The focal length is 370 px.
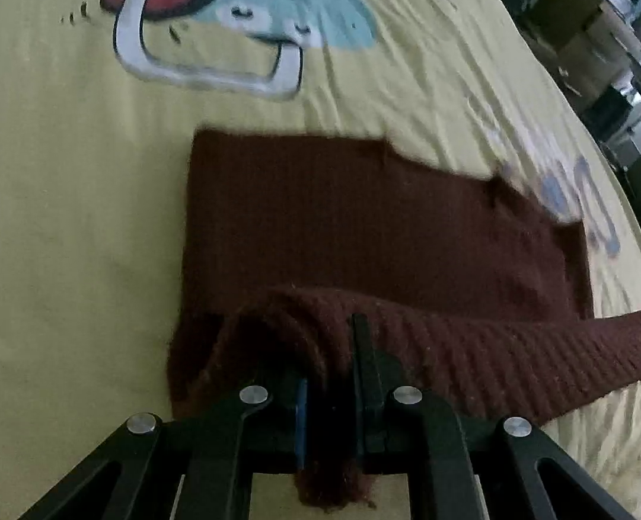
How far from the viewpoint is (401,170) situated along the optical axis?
1.244 feet

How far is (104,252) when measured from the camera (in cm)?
25.2

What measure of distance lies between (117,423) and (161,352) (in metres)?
0.07

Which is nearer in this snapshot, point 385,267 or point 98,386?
point 98,386

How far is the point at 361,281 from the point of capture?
0.31 metres

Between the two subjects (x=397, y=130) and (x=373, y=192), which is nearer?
(x=373, y=192)

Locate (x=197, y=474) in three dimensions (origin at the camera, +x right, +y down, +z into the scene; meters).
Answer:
(-0.022, 0.039, 0.054)

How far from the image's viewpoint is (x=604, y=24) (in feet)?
3.52

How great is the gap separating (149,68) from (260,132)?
0.539 ft

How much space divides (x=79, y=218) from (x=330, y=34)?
441 mm

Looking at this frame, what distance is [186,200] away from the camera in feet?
0.97

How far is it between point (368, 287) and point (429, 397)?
0.23m

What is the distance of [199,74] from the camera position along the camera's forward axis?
35.6cm

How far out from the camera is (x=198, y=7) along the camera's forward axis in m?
0.41

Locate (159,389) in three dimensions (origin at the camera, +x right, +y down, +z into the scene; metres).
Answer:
(-0.114, 0.094, 0.230)

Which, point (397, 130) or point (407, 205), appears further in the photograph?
point (397, 130)

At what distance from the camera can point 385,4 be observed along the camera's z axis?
0.61m

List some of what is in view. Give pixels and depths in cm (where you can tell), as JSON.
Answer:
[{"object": "ribbed hem", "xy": [532, 357]}, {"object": "maroon knit sweater", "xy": [354, 233], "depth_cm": 32.2}]
